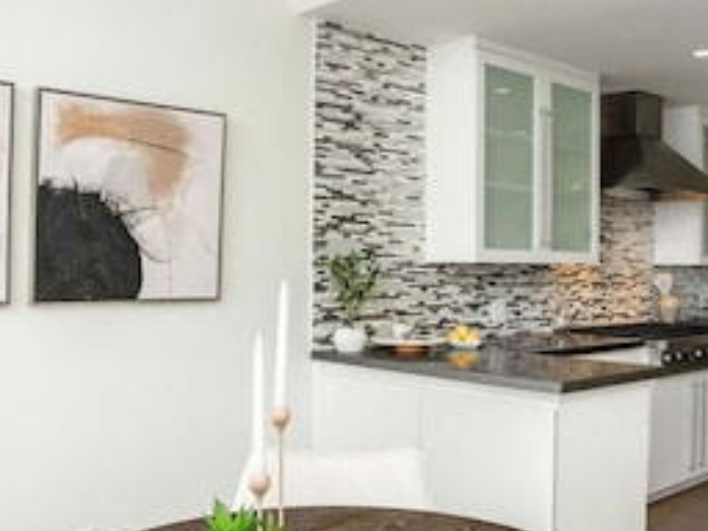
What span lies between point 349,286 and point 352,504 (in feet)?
5.36

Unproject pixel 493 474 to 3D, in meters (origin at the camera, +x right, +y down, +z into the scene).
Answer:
(0.51, 0.75, 3.04)

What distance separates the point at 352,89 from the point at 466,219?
803mm

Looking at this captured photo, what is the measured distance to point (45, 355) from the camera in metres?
2.92

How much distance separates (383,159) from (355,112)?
27 centimetres

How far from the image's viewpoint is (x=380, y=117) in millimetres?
3955

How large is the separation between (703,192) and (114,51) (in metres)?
3.64

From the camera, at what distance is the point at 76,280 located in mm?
2935

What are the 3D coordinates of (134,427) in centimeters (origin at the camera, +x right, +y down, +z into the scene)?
(-80, 59, 314)

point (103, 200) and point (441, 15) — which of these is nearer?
point (103, 200)

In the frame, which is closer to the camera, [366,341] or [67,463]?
[67,463]

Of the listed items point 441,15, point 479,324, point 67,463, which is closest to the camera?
point 67,463

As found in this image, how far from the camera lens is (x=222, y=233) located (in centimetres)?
335

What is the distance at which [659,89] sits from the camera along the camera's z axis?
16.9 feet

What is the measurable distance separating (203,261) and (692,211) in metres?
3.78

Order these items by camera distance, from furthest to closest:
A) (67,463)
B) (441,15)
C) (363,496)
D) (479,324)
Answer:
1. (479,324)
2. (441,15)
3. (67,463)
4. (363,496)

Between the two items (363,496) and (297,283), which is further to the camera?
(297,283)

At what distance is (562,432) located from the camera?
285cm

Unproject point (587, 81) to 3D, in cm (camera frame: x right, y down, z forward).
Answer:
(131, -103, 461)

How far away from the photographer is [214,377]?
3.35 meters

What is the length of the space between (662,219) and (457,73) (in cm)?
256

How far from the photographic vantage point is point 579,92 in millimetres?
4576

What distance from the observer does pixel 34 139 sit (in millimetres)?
2856
